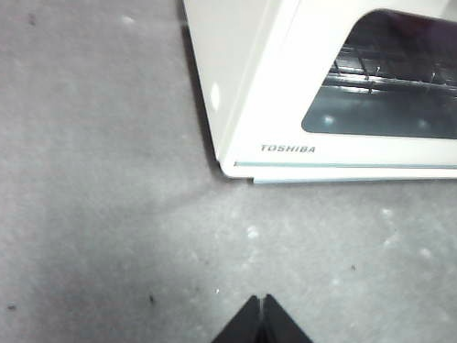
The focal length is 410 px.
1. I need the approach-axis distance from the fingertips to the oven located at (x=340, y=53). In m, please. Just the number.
0.141
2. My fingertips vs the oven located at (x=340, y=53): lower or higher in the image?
lower
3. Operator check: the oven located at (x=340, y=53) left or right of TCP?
right
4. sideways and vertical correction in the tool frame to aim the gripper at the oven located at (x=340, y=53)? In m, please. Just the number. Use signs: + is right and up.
(0.042, 0.069)
